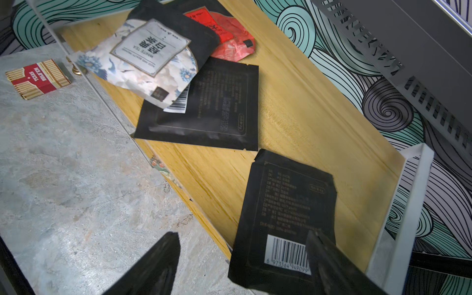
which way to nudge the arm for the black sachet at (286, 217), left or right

Right

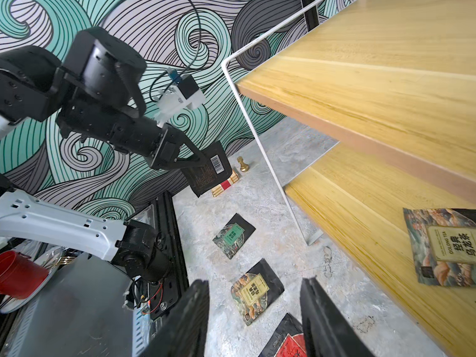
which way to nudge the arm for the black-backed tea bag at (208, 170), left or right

Left

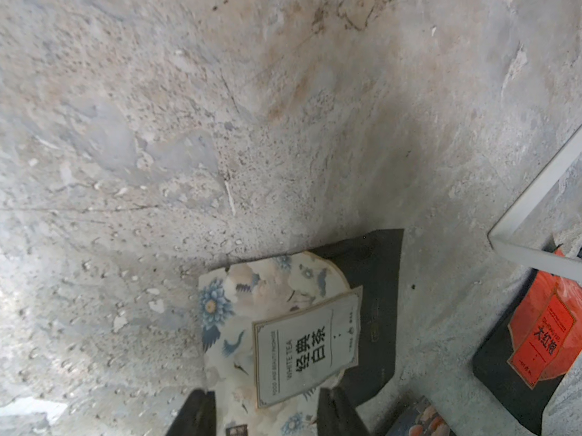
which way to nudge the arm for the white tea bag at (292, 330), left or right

Right

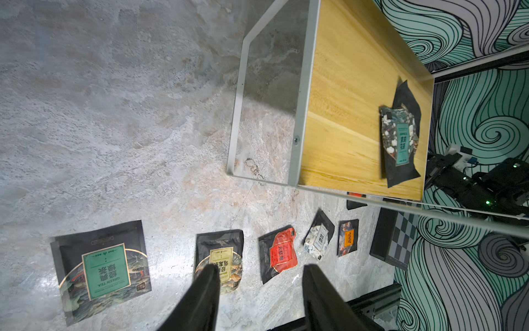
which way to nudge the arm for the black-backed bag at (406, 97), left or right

Right

